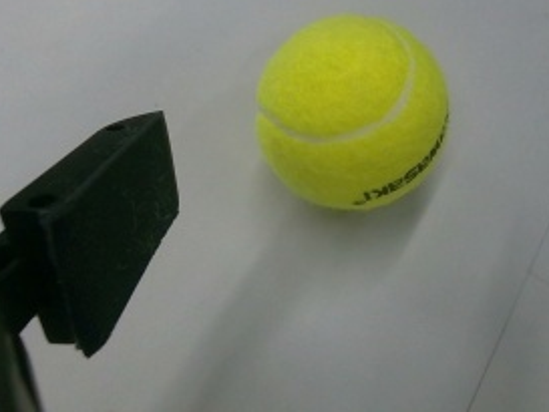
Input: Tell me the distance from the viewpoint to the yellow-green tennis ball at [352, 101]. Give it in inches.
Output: 4.8in
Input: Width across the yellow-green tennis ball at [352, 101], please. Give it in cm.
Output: 5.8cm
